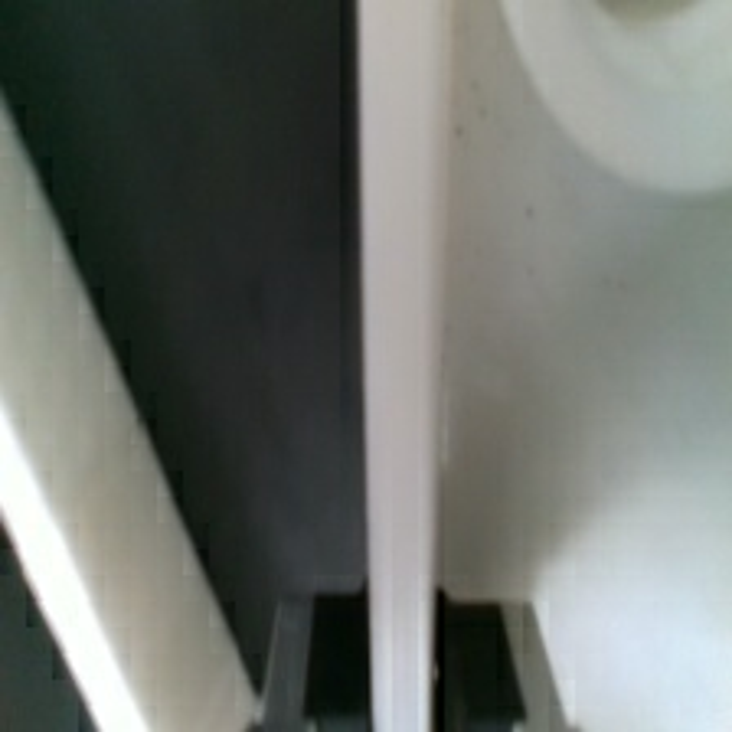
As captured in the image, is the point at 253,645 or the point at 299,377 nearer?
the point at 299,377

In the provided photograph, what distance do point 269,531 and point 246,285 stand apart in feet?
0.135

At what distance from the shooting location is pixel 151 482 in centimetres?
15.3

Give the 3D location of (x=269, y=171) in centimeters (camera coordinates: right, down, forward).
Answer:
(-2.3, -2.4, 11.7)

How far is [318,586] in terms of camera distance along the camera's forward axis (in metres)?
0.143

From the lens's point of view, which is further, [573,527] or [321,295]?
[321,295]

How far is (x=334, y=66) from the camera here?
10.5 centimetres

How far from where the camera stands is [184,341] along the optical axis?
0.139 meters

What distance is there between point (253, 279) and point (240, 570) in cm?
5.4

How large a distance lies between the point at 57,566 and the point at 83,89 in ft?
0.226

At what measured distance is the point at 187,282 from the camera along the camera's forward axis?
13.4cm

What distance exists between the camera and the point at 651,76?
0.202ft

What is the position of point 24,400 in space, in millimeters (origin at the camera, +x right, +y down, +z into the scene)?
(-88, 6, 131)

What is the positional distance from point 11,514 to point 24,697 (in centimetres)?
12.5

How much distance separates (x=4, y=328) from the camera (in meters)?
0.132

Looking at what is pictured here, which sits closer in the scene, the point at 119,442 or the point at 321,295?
the point at 321,295

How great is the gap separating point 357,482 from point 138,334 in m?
0.067

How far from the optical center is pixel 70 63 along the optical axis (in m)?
0.131

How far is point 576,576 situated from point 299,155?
0.073 m

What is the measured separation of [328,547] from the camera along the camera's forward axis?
13.8cm

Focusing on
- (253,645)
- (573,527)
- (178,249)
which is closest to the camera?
(573,527)

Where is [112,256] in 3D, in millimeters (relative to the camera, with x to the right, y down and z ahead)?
(-70, -16, 141)

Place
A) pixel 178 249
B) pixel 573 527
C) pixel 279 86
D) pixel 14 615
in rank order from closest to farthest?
pixel 573 527
pixel 279 86
pixel 178 249
pixel 14 615
